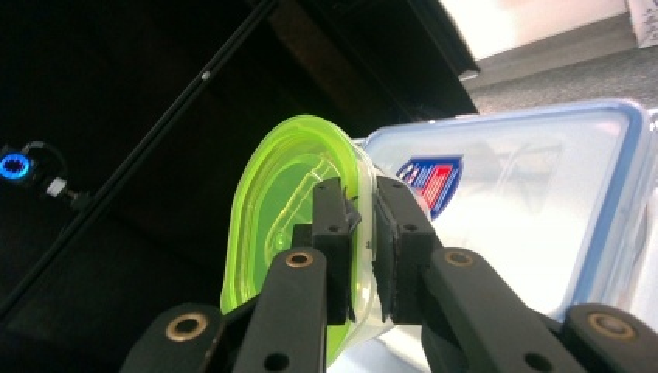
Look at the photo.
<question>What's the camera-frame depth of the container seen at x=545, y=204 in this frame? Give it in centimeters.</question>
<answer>15.3</answer>
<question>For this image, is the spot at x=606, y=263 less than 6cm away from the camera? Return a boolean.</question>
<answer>false</answer>
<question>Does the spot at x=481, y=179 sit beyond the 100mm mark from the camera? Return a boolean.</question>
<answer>true</answer>
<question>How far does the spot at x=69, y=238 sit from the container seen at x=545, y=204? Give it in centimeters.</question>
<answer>113.0</answer>
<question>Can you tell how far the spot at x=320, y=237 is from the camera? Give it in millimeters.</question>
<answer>79</answer>
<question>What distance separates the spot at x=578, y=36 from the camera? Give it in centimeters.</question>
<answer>141.4</answer>
